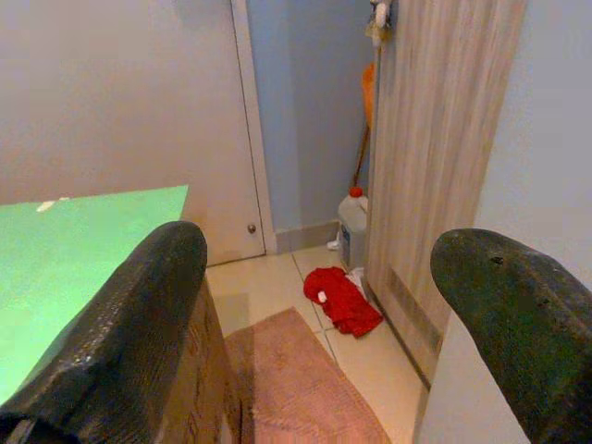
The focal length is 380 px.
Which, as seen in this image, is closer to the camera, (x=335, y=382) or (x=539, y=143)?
(x=539, y=143)

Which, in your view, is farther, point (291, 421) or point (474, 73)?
point (291, 421)

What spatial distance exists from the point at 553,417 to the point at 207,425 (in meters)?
0.525

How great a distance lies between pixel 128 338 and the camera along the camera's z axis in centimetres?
6.0

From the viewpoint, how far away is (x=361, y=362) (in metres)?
0.917

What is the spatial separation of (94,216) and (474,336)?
599 mm

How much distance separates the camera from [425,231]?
0.678m

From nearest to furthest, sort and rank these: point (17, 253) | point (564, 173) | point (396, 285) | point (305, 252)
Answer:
point (564, 173) < point (17, 253) < point (396, 285) < point (305, 252)

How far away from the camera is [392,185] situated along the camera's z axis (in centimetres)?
78.2

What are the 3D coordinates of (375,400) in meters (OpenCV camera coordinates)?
(0.177, 0.410, 0.838)

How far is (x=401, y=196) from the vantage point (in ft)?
2.456

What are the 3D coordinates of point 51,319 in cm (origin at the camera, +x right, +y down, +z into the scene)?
(-24.9, 10.2, 37.7)

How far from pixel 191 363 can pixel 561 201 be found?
407 millimetres

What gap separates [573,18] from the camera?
0.208m

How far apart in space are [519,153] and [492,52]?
0.852 feet

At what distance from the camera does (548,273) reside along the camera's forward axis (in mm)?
71

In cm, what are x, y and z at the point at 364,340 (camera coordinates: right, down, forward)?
(17.7, 31.6, 96.6)

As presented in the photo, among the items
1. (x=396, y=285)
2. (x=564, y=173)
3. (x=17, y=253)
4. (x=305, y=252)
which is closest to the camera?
(x=564, y=173)

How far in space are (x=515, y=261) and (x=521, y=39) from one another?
0.772 ft

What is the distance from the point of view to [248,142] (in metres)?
1.069

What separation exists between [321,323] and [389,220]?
0.366 metres

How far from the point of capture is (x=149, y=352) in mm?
66

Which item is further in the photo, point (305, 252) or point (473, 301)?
point (305, 252)
